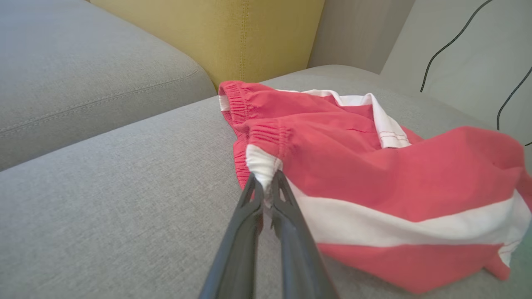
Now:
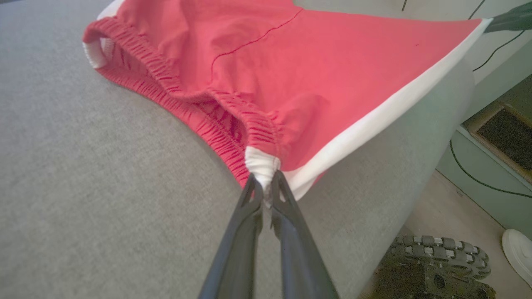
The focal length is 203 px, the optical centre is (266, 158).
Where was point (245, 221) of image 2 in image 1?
on the gripper
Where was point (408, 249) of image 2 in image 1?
out of view
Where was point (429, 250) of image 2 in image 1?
out of view
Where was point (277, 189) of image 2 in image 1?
on the gripper
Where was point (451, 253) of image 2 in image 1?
out of view
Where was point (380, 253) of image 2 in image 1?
out of view
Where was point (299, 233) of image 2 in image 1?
on the gripper
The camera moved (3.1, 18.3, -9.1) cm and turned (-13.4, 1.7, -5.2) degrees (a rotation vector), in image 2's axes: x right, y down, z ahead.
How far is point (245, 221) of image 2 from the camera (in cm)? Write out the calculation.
Same point in image 1: it moves with the camera, so can't triangulate
Depth ≈ 7.3 cm
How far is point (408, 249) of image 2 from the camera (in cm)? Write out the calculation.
Same point in image 1: out of view, so can't triangulate
Depth ≈ 40.6 cm
